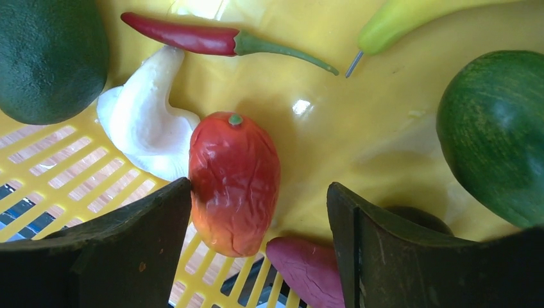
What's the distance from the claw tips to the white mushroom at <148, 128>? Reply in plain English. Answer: About 2.7in.
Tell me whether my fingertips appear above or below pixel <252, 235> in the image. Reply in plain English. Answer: In the image, the fingertips are above pixel <252, 235>.
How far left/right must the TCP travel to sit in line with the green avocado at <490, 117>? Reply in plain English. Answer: 3.1in to the right, approximately.
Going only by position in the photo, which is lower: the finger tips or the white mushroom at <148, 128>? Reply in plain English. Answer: The finger tips are lower in the photo.
